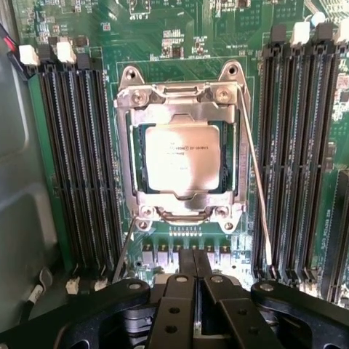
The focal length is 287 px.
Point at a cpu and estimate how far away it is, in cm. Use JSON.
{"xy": [184, 156], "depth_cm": 16.7}
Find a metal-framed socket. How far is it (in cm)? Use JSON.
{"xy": [127, 146], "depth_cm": 17.5}
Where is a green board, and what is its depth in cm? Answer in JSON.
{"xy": [184, 43], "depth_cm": 15.5}
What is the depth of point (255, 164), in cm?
16.9
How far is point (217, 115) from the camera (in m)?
0.158
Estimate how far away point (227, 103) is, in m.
0.157
